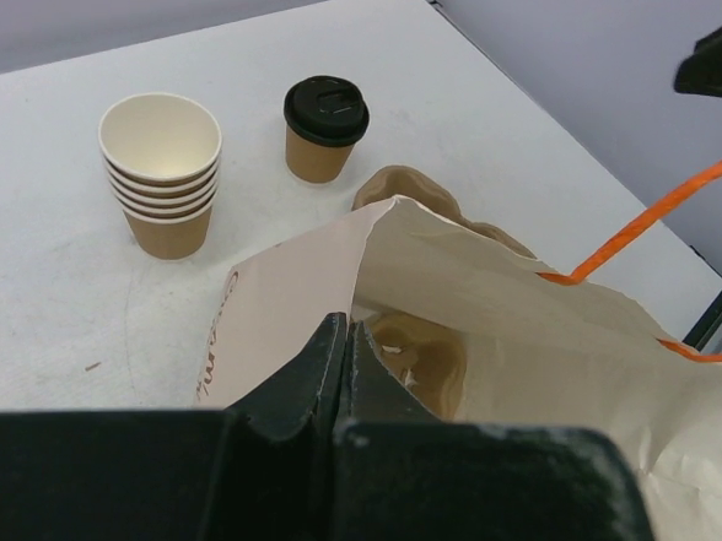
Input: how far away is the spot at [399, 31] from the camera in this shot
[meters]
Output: About 0.758 m from the camera.
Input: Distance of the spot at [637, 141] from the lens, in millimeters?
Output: Roughly 728 mm.
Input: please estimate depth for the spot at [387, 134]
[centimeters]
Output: Roughly 63.3 cm from the viewpoint.
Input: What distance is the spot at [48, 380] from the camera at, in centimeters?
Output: Estimated at 38.8 cm.
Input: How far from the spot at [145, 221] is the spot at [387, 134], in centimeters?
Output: 35.2 cm
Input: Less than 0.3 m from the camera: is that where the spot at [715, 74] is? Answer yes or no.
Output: Yes
